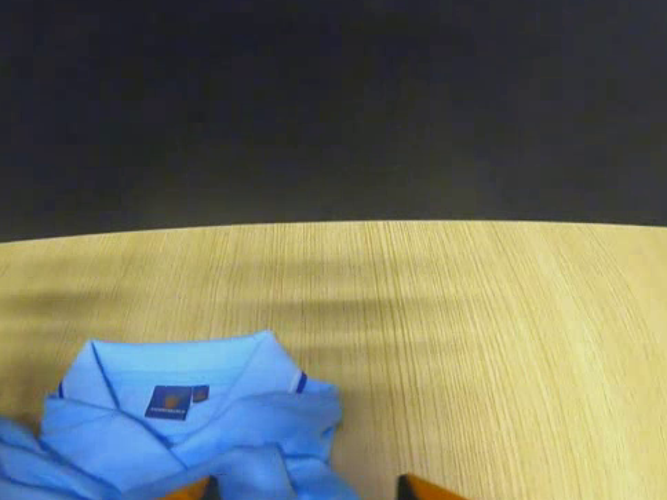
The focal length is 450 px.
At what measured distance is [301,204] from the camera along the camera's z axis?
390 mm

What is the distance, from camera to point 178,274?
363 millimetres

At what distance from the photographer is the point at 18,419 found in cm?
24.2

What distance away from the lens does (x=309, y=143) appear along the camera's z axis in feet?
1.112

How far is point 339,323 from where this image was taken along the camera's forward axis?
319 mm

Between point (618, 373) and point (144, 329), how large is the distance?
37.1cm

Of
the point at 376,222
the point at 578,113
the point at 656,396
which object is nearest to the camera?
the point at 656,396

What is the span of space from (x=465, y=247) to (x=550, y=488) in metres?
0.242

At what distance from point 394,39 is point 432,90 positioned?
5.3 centimetres

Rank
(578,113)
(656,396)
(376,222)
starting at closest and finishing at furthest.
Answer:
(656,396)
(578,113)
(376,222)

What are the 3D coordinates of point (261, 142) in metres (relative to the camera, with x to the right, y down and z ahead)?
(-0.055, -0.097, 0.336)

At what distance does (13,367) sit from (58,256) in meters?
0.149

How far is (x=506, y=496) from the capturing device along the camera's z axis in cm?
20.7

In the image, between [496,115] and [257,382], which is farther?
[496,115]

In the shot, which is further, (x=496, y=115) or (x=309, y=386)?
(x=496, y=115)

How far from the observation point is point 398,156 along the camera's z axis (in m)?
0.350

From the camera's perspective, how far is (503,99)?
310 millimetres

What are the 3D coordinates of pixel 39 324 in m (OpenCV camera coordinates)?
(-0.257, 0.067, 0.319)

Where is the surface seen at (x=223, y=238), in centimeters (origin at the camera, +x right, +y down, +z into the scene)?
(-10.1, -1.3, 39.9)

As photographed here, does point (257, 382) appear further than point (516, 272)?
No

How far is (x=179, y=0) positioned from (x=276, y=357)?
0.929 ft

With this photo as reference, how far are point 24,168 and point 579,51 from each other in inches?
18.99

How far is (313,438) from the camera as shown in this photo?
8.96 inches
